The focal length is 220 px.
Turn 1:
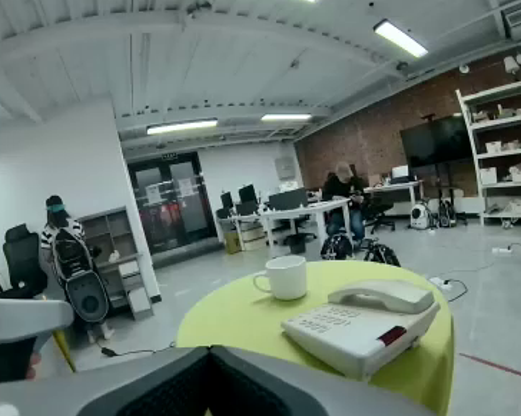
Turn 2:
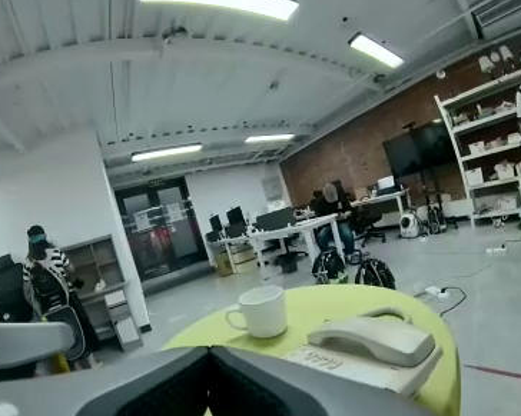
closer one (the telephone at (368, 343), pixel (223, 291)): telephone at (368, 343)
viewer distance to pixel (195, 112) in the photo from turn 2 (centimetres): 315
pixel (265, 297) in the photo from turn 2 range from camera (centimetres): 46
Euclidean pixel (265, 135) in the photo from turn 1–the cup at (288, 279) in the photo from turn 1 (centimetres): 548
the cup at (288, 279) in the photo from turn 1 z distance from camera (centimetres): 49
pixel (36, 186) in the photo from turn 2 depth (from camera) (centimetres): 172
